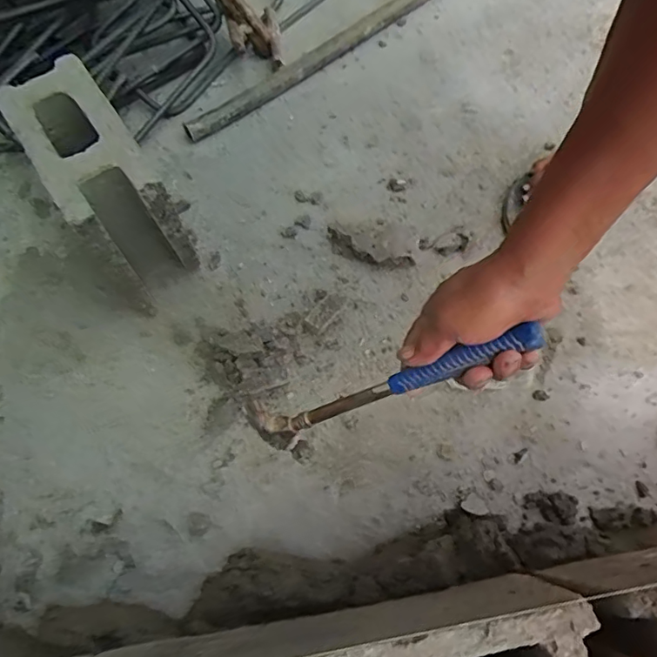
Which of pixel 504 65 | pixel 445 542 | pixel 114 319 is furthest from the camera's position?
pixel 504 65

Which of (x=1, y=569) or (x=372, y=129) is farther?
(x=372, y=129)

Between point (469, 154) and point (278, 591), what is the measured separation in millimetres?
629

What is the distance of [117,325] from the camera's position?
2.289 ft

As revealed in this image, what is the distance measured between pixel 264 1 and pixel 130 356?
688mm

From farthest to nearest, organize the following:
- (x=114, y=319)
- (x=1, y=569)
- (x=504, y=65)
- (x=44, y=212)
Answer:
(x=504, y=65), (x=44, y=212), (x=114, y=319), (x=1, y=569)

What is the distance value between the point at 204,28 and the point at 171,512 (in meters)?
0.702

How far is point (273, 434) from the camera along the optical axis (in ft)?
1.636

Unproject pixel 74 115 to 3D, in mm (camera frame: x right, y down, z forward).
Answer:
(-274, -230, 606)

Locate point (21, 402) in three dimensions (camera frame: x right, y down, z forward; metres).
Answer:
(-0.370, 0.090, 0.667)

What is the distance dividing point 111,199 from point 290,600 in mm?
439

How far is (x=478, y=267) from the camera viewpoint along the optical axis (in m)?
0.393

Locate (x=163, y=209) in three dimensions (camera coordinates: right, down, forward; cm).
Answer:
(-17.0, -12.2, 57.2)

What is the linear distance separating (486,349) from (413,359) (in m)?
0.056

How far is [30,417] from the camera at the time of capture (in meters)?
0.660

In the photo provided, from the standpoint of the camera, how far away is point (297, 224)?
2.456 ft

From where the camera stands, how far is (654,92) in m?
0.309

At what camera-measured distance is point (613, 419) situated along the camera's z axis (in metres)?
0.639

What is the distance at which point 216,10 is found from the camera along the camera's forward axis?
2.860 ft

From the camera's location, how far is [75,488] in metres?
0.627

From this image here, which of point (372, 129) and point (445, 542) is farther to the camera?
point (372, 129)

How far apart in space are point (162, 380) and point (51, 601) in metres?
0.261

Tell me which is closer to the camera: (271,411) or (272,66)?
(271,411)
